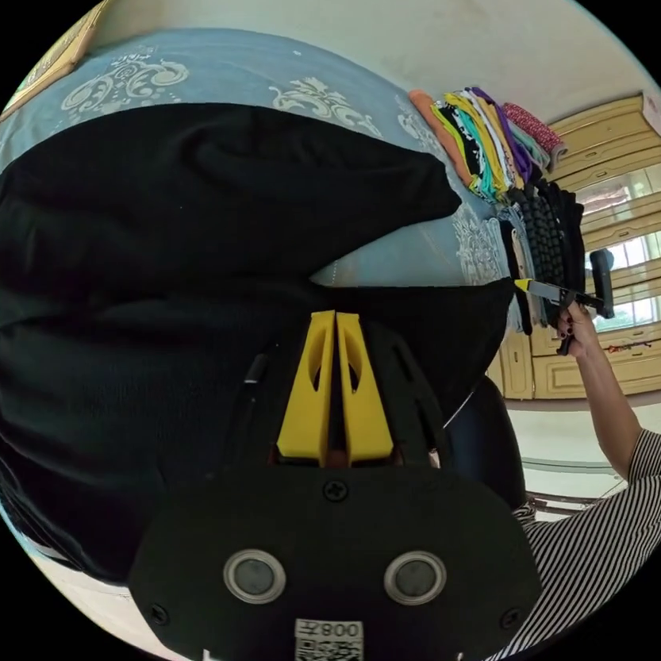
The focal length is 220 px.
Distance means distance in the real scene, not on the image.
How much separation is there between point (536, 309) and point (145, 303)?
101.7 cm

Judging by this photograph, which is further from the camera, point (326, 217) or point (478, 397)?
point (478, 397)

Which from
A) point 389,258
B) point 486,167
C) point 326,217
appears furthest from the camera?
point 486,167

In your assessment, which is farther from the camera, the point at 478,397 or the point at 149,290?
the point at 478,397

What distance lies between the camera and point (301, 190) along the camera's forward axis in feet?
0.871

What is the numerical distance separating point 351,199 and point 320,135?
144 mm

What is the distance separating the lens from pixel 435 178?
462 mm

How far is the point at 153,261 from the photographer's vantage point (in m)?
0.172

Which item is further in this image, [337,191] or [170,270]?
[337,191]

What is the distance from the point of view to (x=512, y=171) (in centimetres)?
48.6

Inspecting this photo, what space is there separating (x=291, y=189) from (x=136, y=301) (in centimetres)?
22.8

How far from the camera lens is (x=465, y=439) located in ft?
1.399

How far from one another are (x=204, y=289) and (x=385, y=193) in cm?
34.3

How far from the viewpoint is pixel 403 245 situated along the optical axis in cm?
37.2

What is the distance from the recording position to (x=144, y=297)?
0.169 metres

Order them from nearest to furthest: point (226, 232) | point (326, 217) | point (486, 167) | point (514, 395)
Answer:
point (226, 232), point (326, 217), point (486, 167), point (514, 395)

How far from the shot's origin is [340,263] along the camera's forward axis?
29.5 cm

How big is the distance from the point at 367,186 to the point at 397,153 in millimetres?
201

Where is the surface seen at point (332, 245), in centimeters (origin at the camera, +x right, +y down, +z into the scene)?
(0.2, -11.1, 28.0)

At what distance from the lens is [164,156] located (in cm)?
16.9

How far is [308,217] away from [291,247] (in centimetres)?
5.4

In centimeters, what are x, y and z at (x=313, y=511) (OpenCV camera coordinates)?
(-0.4, 4.5, 4.5)

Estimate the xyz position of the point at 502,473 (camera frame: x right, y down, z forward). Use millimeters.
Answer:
(389, 331, 354)
